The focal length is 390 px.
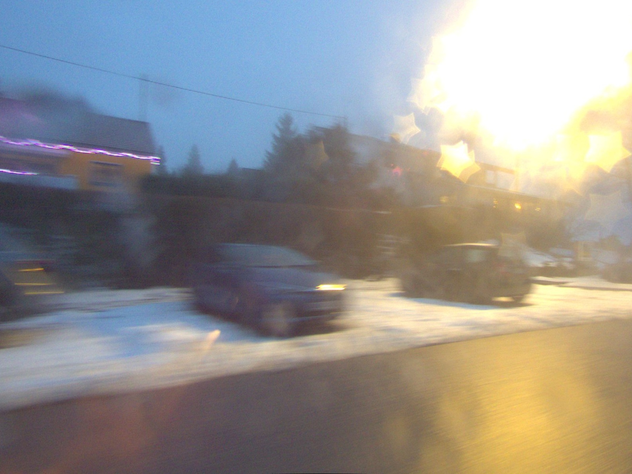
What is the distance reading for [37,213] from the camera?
867cm

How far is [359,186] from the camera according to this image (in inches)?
742

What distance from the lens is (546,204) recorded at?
35.3m

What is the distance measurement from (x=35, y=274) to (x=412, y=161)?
3128cm

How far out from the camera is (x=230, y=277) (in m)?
6.72

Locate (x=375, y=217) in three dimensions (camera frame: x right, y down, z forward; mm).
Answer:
(2029, -658, 13240)

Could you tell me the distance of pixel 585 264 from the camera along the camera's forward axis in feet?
66.0

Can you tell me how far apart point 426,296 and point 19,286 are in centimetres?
845

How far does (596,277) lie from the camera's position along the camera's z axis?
17.9 metres

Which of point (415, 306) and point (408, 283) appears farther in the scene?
point (408, 283)

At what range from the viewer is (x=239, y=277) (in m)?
6.44

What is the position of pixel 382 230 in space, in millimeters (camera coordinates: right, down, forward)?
(2294, -235, 13422)

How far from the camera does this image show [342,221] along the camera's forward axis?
41.6 feet

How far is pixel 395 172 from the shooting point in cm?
3242

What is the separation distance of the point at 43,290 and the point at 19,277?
0.43m

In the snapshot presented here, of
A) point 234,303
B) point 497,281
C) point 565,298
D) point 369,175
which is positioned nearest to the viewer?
point 234,303

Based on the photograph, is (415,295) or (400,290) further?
(400,290)

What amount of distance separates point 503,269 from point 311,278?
5.38 meters

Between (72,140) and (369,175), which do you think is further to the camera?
(72,140)

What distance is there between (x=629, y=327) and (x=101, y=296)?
1058cm

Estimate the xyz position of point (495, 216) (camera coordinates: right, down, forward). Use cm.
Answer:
(1088, -119, 2346)

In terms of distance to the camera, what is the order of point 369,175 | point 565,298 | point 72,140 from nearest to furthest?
1. point 565,298
2. point 369,175
3. point 72,140

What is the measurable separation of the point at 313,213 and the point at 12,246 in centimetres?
817
